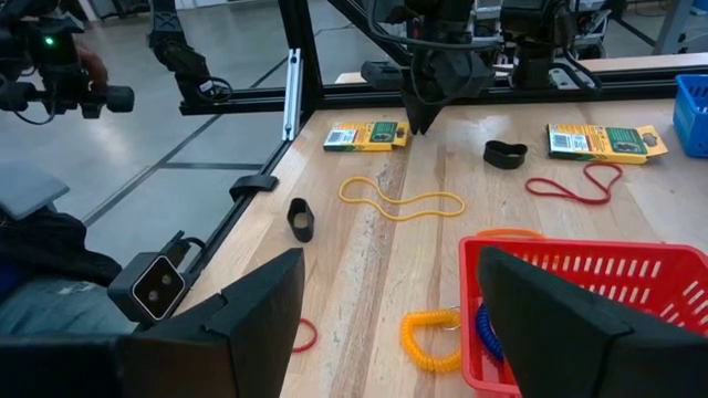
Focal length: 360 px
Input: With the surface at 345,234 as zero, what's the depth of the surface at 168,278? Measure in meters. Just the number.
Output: -0.06
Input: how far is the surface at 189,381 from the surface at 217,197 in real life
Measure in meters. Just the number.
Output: 2.05
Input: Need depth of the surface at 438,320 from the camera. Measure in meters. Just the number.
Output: 0.28
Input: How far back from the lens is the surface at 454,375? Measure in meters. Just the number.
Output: 0.25
